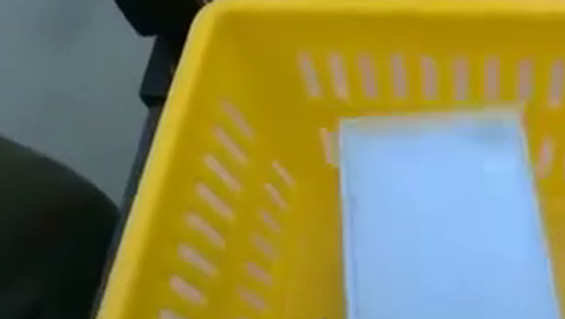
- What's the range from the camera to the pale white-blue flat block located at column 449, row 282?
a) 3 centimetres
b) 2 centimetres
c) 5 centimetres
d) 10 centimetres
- d
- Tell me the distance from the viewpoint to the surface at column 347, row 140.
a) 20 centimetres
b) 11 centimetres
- b
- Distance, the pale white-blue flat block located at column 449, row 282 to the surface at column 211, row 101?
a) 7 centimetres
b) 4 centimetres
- a
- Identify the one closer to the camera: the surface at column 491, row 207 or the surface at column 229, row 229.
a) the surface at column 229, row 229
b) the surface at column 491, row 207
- b
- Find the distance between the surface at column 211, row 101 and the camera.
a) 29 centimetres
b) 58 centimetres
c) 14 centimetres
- c
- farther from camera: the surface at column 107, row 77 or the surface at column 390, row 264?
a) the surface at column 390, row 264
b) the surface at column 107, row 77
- b
